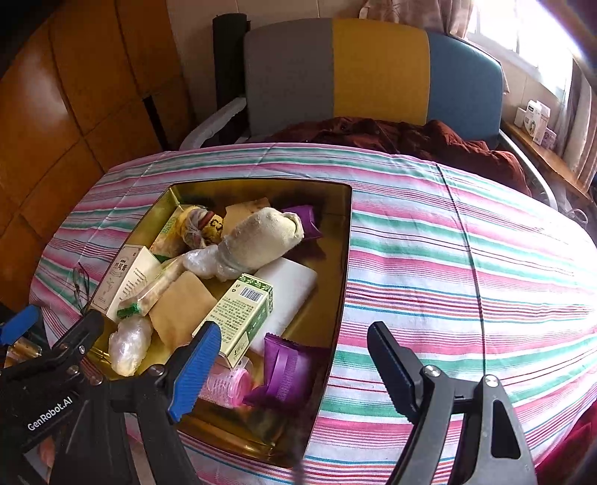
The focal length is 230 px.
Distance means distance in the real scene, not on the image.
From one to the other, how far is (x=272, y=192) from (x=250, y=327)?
0.186m

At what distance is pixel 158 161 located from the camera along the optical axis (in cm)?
49.4

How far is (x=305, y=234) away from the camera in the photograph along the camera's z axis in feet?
0.807

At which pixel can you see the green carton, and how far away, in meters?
(243, 313), 0.158 meters

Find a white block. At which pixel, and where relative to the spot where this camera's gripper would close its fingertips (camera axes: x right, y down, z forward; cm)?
(287, 283), offset (-0.6, -1.3, 8.8)

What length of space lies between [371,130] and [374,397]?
2.110ft

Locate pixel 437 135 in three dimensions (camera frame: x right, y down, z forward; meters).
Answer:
(0.461, -0.398, 0.545)

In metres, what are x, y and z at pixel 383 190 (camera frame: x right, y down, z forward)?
(0.137, -0.105, 0.318)

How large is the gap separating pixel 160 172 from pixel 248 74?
0.642 metres

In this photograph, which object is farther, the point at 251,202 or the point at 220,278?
the point at 251,202

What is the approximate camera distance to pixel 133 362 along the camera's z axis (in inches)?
6.61

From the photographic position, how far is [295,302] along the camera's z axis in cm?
20.4

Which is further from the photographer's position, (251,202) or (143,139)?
(143,139)

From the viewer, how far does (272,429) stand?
154 millimetres

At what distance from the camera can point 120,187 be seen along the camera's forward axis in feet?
1.491

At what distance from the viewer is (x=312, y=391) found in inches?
5.79

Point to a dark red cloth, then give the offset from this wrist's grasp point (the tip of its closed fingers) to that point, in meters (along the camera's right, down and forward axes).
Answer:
(410, 137), offset (0.388, -0.441, 0.478)

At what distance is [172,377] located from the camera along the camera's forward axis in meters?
0.065

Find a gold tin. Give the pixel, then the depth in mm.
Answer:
(345, 262), 187 mm

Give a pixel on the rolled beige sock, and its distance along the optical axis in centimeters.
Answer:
(261, 238), 20.1 centimeters

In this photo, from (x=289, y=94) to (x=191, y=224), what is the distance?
817 mm
